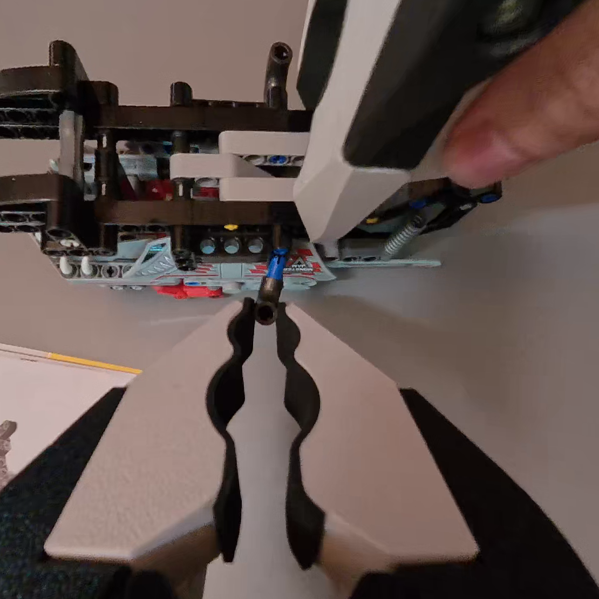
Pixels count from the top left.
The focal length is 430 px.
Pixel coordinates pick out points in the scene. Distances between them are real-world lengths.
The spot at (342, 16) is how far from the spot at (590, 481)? The real-world distance between the spot at (590, 481) and the spot at (342, 16) is approximately 20.5 cm.
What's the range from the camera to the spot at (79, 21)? The distance between the lens and the spot at (79, 21) is 24.3 cm.
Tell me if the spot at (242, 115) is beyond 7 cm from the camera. Yes
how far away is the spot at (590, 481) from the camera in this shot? Along the camera's viewing axis, the spot at (590, 481) is 19.4 cm out.
